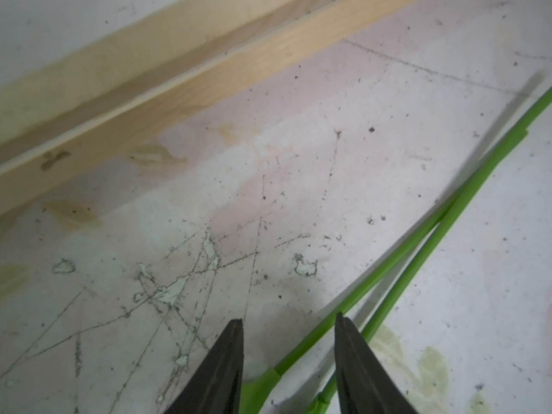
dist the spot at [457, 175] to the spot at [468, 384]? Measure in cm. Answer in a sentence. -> distance from the spot at [457, 175] to the spot at [468, 384] is roughly 9.8 cm
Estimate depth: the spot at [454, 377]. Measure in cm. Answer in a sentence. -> The distance between the lens and the spot at [454, 377] is 11.2 cm.
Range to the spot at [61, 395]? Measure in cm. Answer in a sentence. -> The picture puts the spot at [61, 395] at a depth of 11.4 cm.
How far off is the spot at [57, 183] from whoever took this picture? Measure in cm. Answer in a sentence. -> Looking through the camera, the spot at [57, 183] is about 10.4 cm away.
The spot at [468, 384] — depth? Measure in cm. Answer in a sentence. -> The distance from the camera to the spot at [468, 384] is 11.2 cm.
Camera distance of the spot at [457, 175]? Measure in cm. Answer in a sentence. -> The camera is separated from the spot at [457, 175] by 11.1 cm.
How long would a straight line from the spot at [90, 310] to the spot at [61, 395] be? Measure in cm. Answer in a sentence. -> A string stretched from the spot at [90, 310] to the spot at [61, 395] would measure 3.8 cm.
